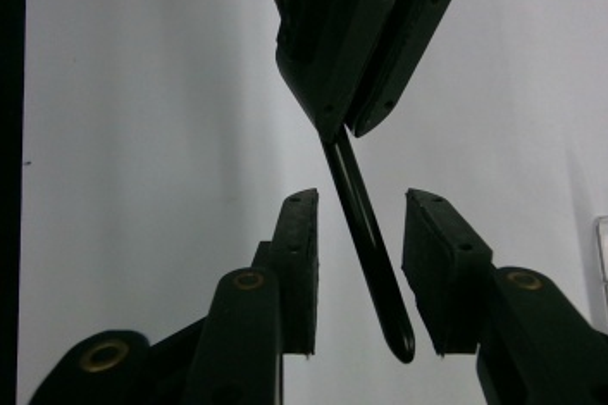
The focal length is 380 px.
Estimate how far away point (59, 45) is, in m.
0.142
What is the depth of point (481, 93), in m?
0.225
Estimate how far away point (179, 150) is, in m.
0.154
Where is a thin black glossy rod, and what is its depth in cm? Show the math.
Position in the image: (340, 152)
Opposite edges: (335, 141), (407, 362)
Size in the image = sqrt((407 - 335)^2 + (362 - 141)^2) = 232 px
Real size: about 5.6 cm
Depth = focal length * real size / size in the image = 380 * 5.6 / 232 = 9.2 cm
